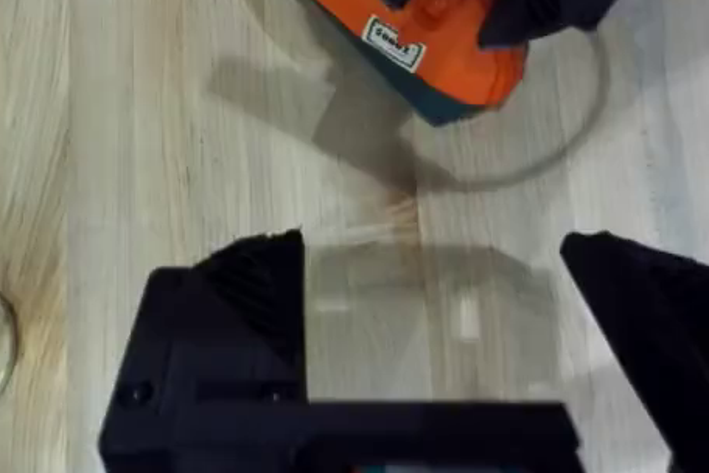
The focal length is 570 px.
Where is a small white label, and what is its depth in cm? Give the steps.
Position in the image: (378, 33)
Endpoints: (366, 28), (420, 60)
Span in the image = sqrt((420 - 366)**2 + (60 - 28)**2) = 63 px
Real span ~ 3.7 cm
Depth = focal length * real span / span in the image = 570 * 3.7 / 63 = 33.5 cm
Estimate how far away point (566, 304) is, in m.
0.34
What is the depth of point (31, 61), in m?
0.39
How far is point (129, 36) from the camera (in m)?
0.39
